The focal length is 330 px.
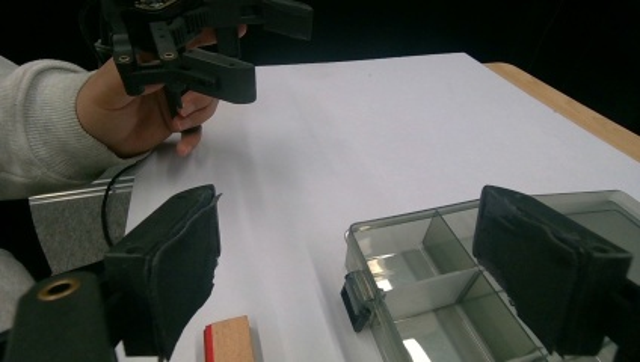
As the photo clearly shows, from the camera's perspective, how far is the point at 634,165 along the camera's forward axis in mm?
343

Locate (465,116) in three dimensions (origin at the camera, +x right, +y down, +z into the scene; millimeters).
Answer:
(178, -78, 399)

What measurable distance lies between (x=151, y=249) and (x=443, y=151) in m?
0.328

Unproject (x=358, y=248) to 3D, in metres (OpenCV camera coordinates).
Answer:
(0.023, 0.040, 0.195)

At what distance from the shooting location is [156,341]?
0.064 meters

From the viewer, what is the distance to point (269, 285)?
21.9cm

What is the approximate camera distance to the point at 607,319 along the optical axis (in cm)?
6.3

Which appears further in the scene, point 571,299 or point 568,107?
point 568,107

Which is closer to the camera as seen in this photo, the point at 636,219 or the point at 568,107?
the point at 636,219

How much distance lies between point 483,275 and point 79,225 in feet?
3.743

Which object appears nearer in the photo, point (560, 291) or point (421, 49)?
point (560, 291)

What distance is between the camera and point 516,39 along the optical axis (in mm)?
1153

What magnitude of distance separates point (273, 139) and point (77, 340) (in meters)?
0.302

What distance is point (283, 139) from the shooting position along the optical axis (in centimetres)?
34.3

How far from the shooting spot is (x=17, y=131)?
246 mm

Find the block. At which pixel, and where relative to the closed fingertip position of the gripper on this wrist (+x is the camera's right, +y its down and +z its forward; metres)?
[230, 340], offset (-0.057, 0.080, 0.064)

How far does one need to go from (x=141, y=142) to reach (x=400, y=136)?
258 millimetres

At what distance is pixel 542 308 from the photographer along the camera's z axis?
71mm
